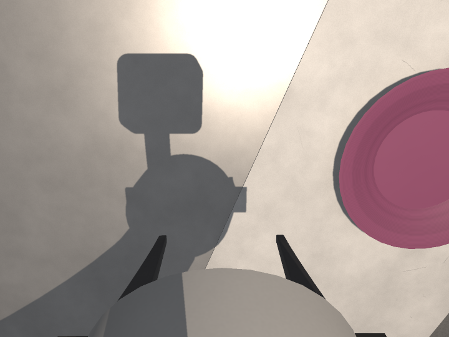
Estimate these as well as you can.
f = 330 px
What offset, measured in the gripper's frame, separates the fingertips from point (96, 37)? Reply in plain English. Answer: 10.8 centimetres to the left, 8.9 centimetres up and 17.9 centimetres forward, gripper frame.
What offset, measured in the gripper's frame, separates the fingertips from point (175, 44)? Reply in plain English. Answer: 4.0 centimetres to the left, 8.3 centimetres up and 17.9 centimetres forward, gripper frame.
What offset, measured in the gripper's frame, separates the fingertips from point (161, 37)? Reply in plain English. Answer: 5.1 centimetres to the left, 8.8 centimetres up and 17.9 centimetres forward, gripper frame.
